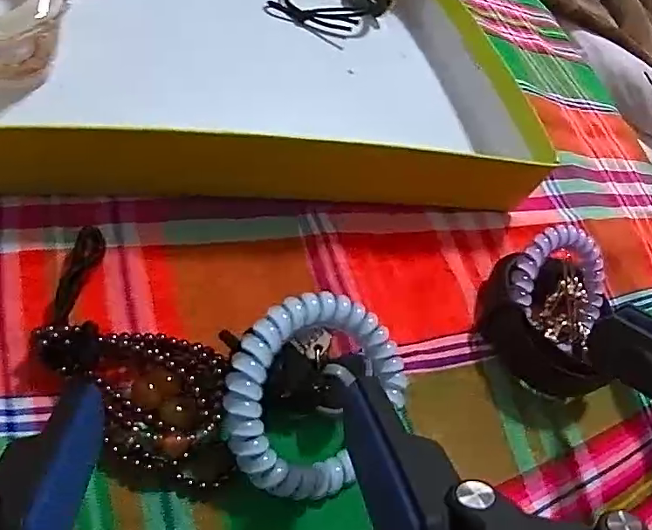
[request] what is distance between the spot at pixel (185, 212) and the spot at pixel (45, 510)
I need it in cm. Return JSON.
[reply] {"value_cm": 10.7}
[request] what is distance between the spot at pixel (391, 320) and the spot at pixel (353, 278)
I need it in cm. Return JSON.
[reply] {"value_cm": 1.8}
[request] what is distance between the spot at pixel (239, 65) and the spot at pixel (55, 81)
I need it in cm. Return JSON.
[reply] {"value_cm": 7.4}
